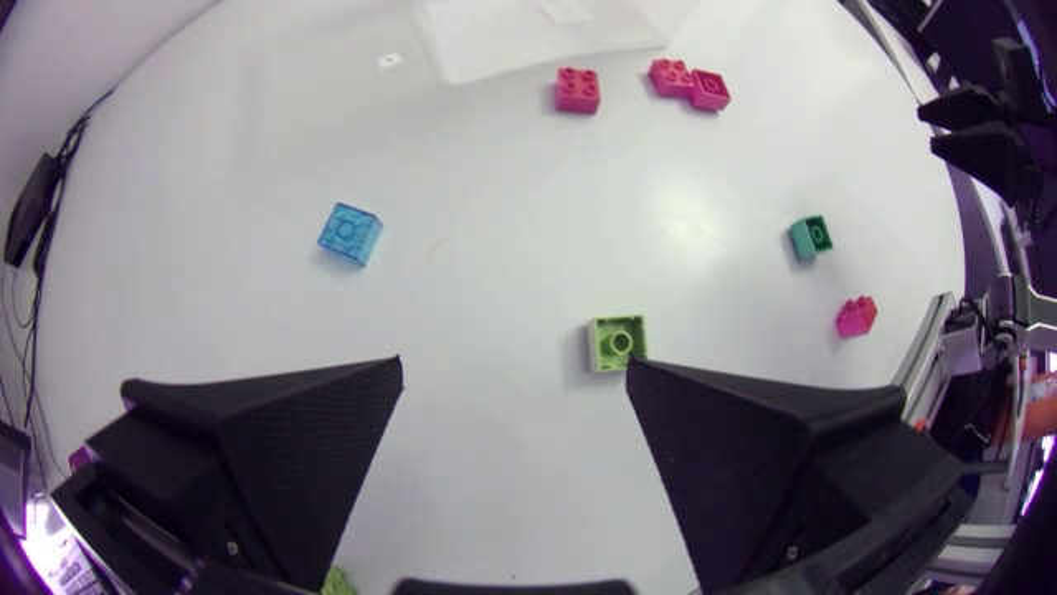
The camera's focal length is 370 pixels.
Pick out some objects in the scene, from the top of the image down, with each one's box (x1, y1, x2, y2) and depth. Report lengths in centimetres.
1. clear plastic container: [415, 0, 697, 84]; 29.2 cm
2. pink toy block: [649, 60, 695, 98]; 26.8 cm
3. pink toy block: [555, 68, 601, 114]; 25.8 cm
4. pink toy block: [690, 69, 730, 111]; 26.9 cm
5. blue translucent toy block: [319, 203, 383, 266]; 22.2 cm
6. teal green toy block: [789, 217, 832, 261]; 23.2 cm
7. teal green toy block: [588, 316, 647, 372]; 20.8 cm

